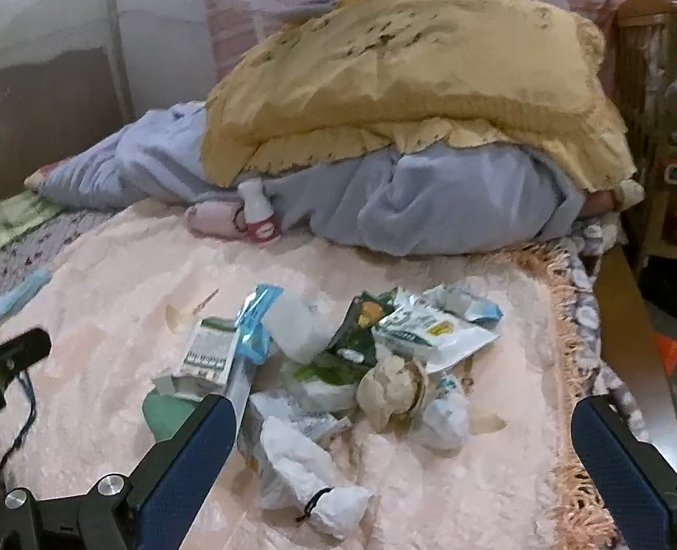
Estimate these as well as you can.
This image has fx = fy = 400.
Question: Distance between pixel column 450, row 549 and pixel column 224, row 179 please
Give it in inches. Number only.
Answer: 25.5

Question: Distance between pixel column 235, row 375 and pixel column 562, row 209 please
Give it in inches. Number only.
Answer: 15.4

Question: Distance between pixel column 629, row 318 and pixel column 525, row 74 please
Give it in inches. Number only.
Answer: 12.3

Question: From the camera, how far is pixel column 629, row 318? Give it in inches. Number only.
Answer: 13.3

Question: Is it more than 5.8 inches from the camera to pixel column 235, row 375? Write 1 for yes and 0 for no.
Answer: 1

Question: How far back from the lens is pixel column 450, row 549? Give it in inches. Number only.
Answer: 7.8

